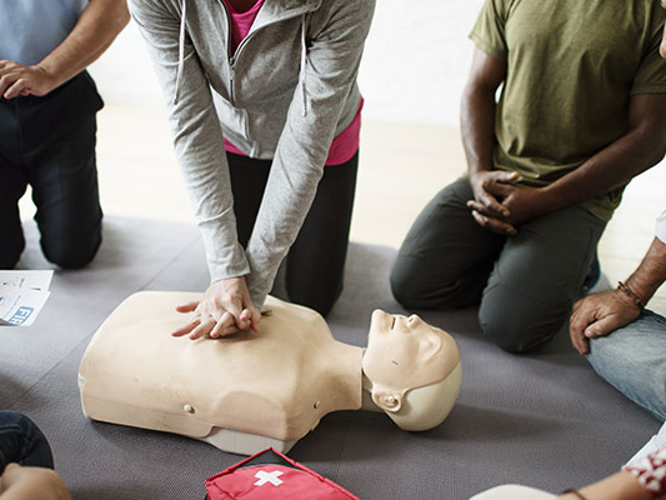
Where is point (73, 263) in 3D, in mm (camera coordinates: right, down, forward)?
(-885, 45, 1996)

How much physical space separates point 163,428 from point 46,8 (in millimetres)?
1305

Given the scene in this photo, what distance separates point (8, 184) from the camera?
1.91 meters

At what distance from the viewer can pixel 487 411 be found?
1.51 metres

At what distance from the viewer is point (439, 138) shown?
386 centimetres

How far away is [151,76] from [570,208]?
346 cm

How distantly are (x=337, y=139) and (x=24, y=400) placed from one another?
1058mm

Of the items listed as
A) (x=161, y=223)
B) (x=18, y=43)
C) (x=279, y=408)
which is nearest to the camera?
(x=279, y=408)

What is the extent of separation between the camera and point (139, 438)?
1.32 m

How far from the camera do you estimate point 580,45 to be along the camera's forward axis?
1650 mm

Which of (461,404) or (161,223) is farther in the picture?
(161,223)

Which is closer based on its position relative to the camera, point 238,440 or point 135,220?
point 238,440

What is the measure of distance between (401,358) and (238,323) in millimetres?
351

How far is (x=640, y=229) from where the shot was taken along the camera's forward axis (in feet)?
8.70

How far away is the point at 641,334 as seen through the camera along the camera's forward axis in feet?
5.06

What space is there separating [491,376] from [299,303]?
1.94 feet

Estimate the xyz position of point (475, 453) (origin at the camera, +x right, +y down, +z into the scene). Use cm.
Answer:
(31, 45, 137)

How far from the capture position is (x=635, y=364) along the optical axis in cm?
151

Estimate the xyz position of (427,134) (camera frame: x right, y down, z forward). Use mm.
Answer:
(595, -734, 3927)

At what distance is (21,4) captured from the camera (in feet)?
5.66

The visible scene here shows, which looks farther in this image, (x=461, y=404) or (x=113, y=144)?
(x=113, y=144)

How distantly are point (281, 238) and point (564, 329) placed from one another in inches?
38.6

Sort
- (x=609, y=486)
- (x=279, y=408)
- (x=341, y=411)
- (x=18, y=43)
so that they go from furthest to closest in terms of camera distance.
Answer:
(x=18, y=43), (x=341, y=411), (x=279, y=408), (x=609, y=486)
